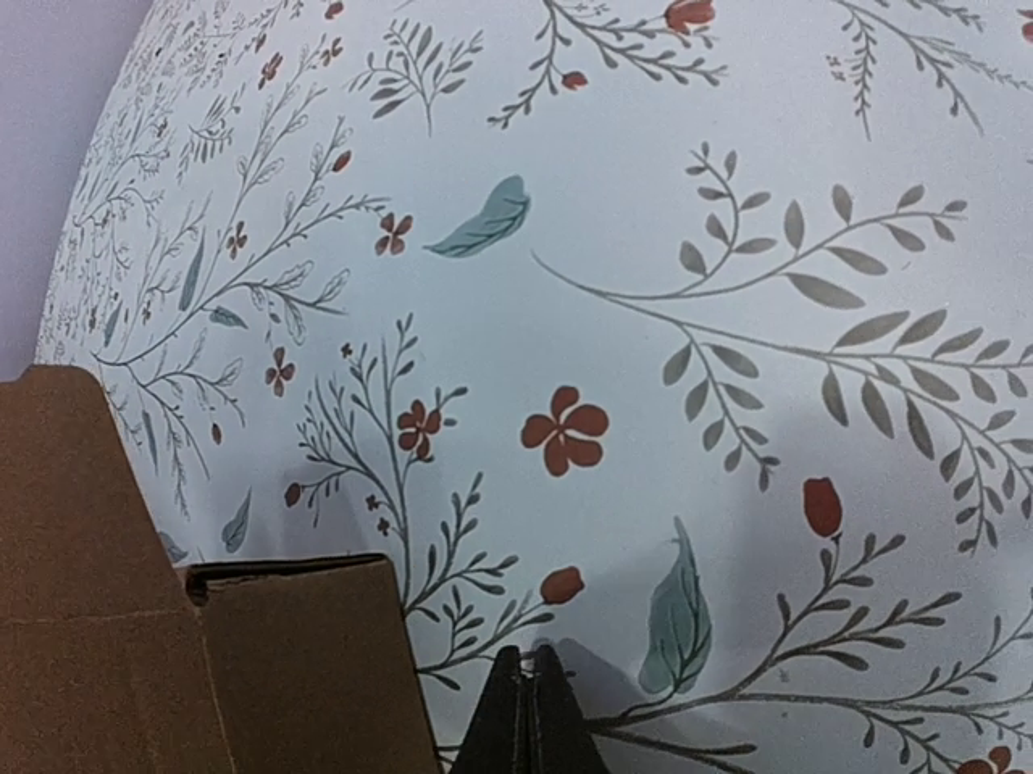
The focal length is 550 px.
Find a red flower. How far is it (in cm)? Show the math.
Pixel: (551, 431)
Endpoints: (544, 459), (597, 407)
Apparent span = √((597 − 544)² + (459 − 407)²) = 74 px
Physical span ≈ 1.4 cm
Distance from the camera = focal length × physical span ÷ apparent span = 550 × 1.4 ÷ 74 = 10.4 cm
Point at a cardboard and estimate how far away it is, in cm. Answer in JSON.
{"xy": [270, 668], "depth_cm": 8.3}
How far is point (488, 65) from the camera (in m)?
0.124
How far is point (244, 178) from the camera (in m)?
0.181
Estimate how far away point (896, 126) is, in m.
0.074
